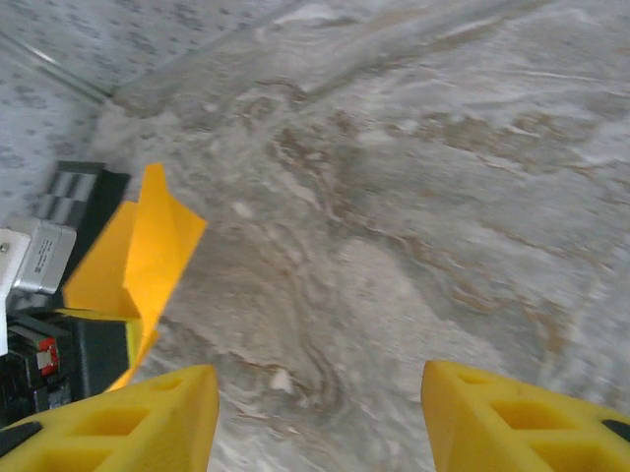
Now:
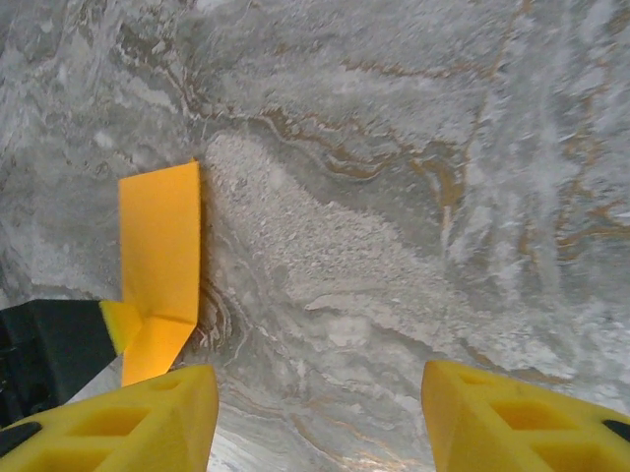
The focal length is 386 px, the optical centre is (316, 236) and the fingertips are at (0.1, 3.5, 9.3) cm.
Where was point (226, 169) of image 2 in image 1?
[358, 268]
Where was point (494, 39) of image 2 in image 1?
[607, 243]
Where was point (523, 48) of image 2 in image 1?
[627, 256]
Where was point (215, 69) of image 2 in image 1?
[364, 189]
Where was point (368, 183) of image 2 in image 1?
[485, 315]
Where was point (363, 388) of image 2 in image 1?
out of view
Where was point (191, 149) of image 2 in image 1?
[327, 243]
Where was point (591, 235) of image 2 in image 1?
out of view
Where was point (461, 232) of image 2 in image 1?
[559, 375]
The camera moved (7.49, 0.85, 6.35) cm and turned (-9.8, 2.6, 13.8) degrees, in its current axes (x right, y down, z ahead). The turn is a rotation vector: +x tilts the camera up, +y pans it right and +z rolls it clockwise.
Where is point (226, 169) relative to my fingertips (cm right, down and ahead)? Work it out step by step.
Match in image 1: (358, 268)
Lens distortion: small
Corrected for the turn = (358, 268) rotated by (9.8, -2.6, -13.8) degrees = (339, 194)
Disparity in x = 339 - 226 = 113 px
Pixels from centre = 339 - 316 = 23 px
Depth = (focal length * move right - pixels from centre * move ahead) / disparity = (386 * 7.49 - 23 * 6.35) / 113 = (2891.14 - 146.05) / 113 = 2745.09 / 113 = 24.3 cm
Right of the camera = (x - centre x) * depth / focal length = (226 - 316) * 24.3 / 386 = -5.7 cm
Down from the camera = (y - centre y) * depth / focal length = (169 - 236) * 24.3 / 386 = -4.2 cm
From the fingertips = (right, down, depth) - fingertips = (-5.7, -4.2, 24.3) - (0.1, 3.5, 9.3) = (-5.8, -7.7, 15.0) cm
Between the fingers? no
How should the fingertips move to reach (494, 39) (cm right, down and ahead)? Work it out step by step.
Match in image 1: (607, 243)
Lens distortion: small
Corrected for the turn = (607, 243) rotated by (9.8, -2.6, -13.8) degrees = (573, 110)
Disparity in x = 573 - 494 = 79 px
Pixels from centre = 573 - 316 = 257 px
Depth = (focal length * move right - pixels from centre * move ahead) / disparity = (386 * 7.49 - 257 * 6.35) / 79 = (2891.14 - 1631.95) / 79 = 1259.19 / 79 = 15.9 cm
Right of the camera = (x - centre x) * depth / focal length = (494 - 316) * 15.9 / 386 = 7.3 cm
Down from the camera = (y - centre y) * depth / focal length = (39 - 236) * 15.9 / 386 = -8.1 cm
From the fingertips = (right, down, depth) - fingertips = (7.3, -8.1, 15.9) - (0.1, 3.5, 9.3) = (7.2, -11.6, 6.6) cm
Between the fingers? no
